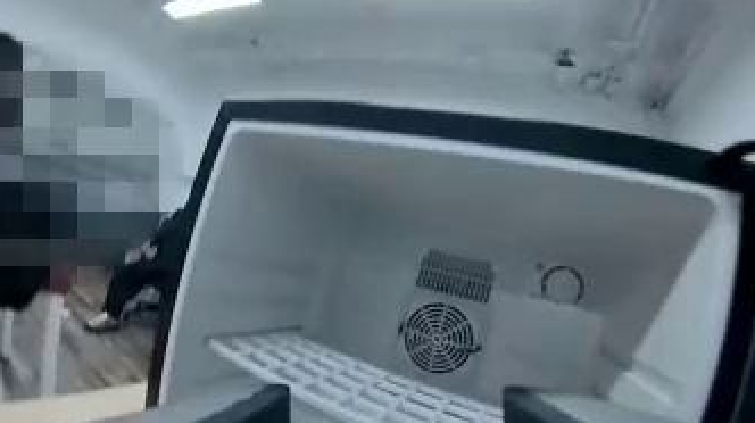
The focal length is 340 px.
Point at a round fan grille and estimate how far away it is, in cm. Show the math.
Pixel: (440, 337)
Opposite edges: (413, 312), (464, 363)
Apparent size = sqrt((464 - 413)^2 + (363 - 312)^2) = 72 px
Physical size: about 8.3 cm
Depth = focal length * physical size / apparent size = 340 * 8.3 / 72 = 39.2 cm
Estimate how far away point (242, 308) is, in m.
0.322
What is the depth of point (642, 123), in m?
2.606
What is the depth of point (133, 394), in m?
0.505
